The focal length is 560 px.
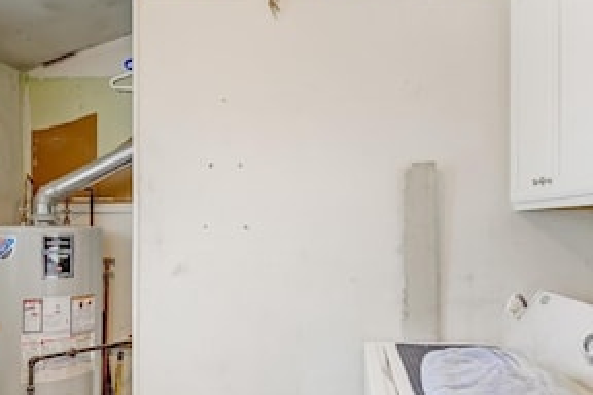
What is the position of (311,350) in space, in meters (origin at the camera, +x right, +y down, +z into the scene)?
(0.06, 0.57, 2.04)

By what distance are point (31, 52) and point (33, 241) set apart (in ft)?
3.74

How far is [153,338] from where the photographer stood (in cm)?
206

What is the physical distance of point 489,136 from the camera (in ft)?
6.69

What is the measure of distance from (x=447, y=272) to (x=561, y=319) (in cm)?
44

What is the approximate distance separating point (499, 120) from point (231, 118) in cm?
97

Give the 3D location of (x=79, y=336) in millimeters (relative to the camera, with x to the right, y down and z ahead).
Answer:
(-1105, 711, 2831)

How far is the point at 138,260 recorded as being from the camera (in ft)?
6.78

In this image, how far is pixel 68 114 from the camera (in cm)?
338

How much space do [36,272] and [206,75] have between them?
55.2 inches

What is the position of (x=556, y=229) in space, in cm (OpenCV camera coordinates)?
(93, 12, 200)

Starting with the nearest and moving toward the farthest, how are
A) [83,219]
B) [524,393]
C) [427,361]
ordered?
[524,393], [427,361], [83,219]

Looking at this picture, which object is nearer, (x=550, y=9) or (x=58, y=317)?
(x=550, y=9)

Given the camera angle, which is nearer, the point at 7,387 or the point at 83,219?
the point at 7,387

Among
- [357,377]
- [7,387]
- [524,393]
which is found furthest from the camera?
[7,387]

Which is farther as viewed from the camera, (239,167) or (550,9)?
(239,167)

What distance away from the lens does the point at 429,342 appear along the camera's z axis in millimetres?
2010

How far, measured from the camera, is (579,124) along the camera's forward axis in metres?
1.42

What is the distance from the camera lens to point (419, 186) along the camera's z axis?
2036 mm

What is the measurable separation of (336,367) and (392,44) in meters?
1.20

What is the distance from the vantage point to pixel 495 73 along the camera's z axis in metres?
2.04

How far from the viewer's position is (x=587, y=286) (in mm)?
1994

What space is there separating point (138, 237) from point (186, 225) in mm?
181
